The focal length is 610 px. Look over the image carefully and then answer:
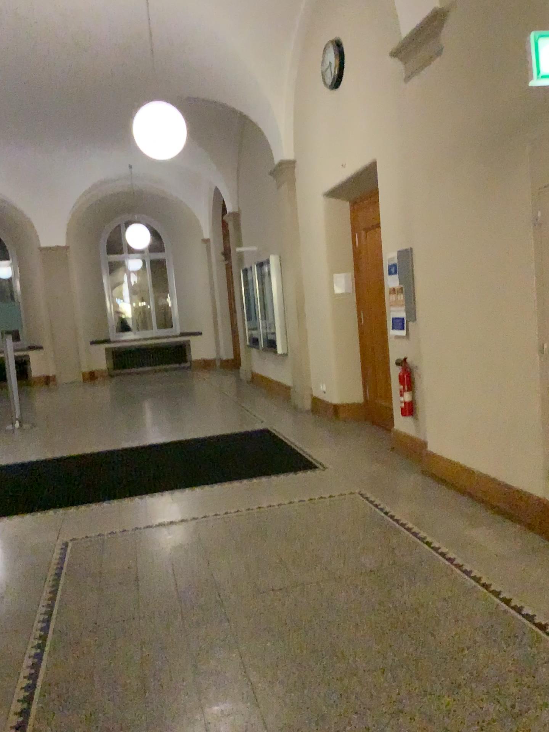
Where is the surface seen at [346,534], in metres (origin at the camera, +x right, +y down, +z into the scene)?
(0.44, 1.08, 3.72)

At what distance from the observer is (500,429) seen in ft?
12.6

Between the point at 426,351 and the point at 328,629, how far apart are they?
2553mm

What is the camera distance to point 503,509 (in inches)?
150

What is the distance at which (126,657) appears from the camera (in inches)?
101

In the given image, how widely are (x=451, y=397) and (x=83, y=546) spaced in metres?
2.71

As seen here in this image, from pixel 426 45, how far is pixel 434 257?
1445 millimetres

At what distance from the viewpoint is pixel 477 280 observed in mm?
3914

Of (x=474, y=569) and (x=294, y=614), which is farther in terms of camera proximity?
(x=474, y=569)

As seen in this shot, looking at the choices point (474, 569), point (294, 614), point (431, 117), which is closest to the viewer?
point (294, 614)

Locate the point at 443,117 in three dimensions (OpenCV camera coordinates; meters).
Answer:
(1.14, -1.62, 4.10)

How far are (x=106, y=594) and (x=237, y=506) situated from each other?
1.42m

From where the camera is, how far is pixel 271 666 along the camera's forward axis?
2418mm

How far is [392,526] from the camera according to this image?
3793 millimetres

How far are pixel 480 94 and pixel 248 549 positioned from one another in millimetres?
3052

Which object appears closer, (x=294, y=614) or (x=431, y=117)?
(x=294, y=614)

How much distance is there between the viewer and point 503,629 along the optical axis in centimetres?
256

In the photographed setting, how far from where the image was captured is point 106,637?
8.97 feet

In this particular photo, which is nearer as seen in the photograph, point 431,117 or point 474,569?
point 474,569

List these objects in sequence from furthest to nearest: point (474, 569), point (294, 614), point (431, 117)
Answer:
1. point (431, 117)
2. point (474, 569)
3. point (294, 614)

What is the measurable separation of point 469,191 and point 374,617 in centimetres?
264

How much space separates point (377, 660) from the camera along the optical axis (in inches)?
94.4

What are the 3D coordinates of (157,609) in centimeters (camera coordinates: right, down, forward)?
(-56, 122, 295)
